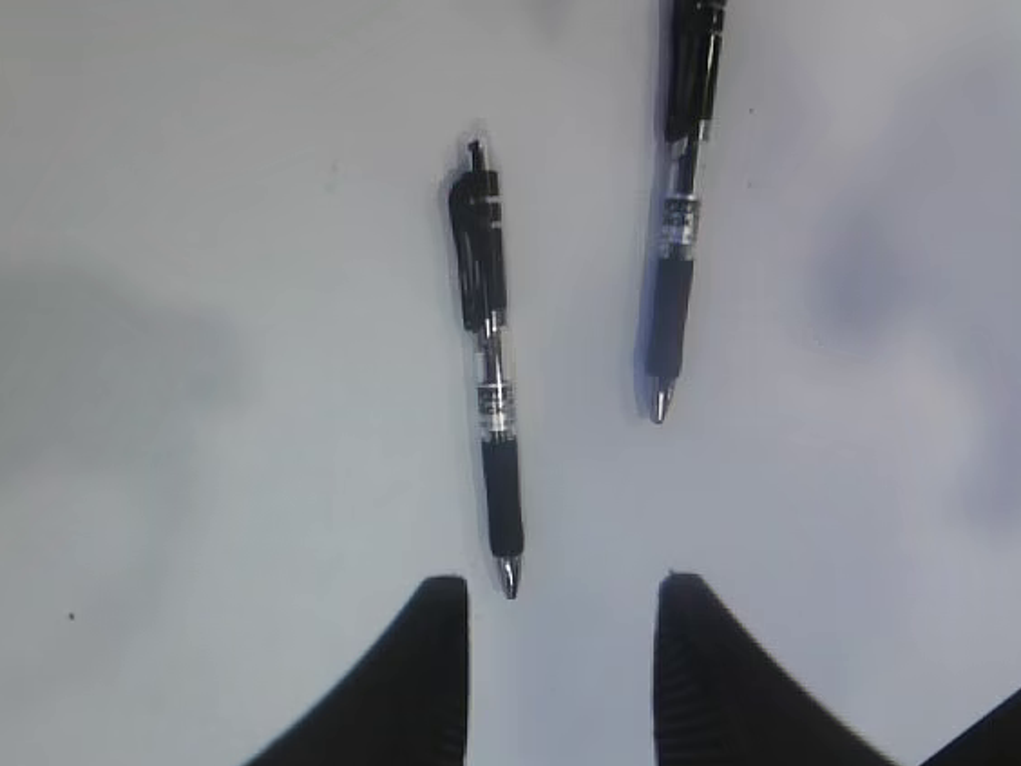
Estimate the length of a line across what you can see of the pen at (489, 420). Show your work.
Actual span ≈ 14.2 cm
Opposite edges: (470, 145), (502, 586)
Apparent span = √((502 − 470)² + (586 − 145)²) = 442 px
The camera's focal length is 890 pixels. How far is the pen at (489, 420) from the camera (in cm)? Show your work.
Distance = focal length × actual span ÷ apparent span = 890 × 14.2 ÷ 442 = 28.6 cm
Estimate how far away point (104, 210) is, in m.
0.271
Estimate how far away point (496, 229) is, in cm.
27.8
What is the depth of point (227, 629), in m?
0.294
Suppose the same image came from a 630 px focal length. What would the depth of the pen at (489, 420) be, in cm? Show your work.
Distance = focal length × actual span ÷ apparent span = 630 × 14.2 ÷ 442 = 20.2 cm
